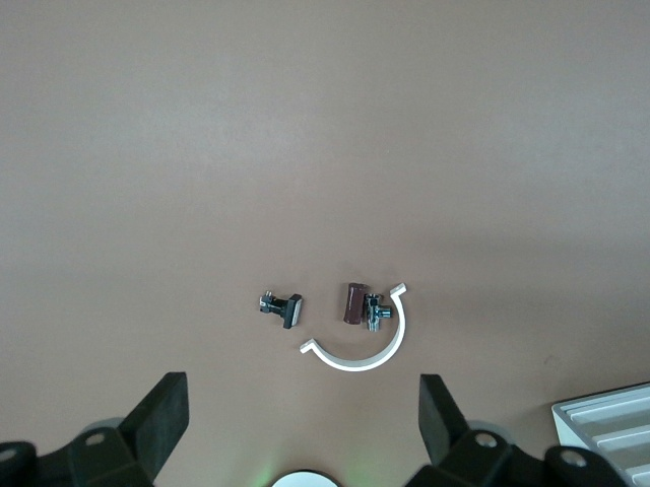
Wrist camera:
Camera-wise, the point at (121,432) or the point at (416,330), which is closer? Going with the point at (121,432).
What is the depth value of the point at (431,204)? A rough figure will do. It's 24 inches away.
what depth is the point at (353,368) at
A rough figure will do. That's 25 inches.
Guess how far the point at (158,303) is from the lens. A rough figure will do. Somewhere near 26 inches.
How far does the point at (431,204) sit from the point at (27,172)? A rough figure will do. Close to 25 inches.
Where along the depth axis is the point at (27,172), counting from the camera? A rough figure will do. 25 inches from the camera.
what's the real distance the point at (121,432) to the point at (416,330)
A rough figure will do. Around 22 inches.
